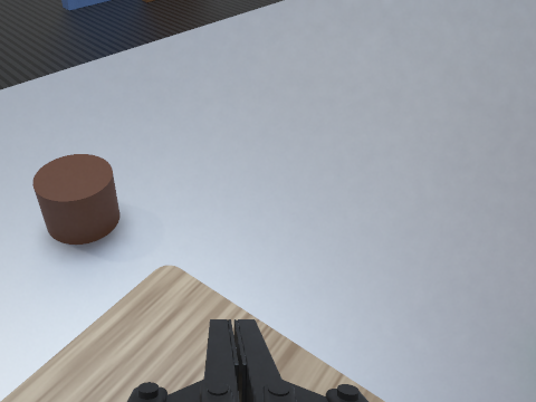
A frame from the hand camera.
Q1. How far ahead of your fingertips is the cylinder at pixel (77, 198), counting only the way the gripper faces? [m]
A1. ~0.056 meters

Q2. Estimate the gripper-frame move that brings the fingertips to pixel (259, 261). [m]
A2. 0.017 meters to the right, 0.013 meters up and 0.061 meters forward

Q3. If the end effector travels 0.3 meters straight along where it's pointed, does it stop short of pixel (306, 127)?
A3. no

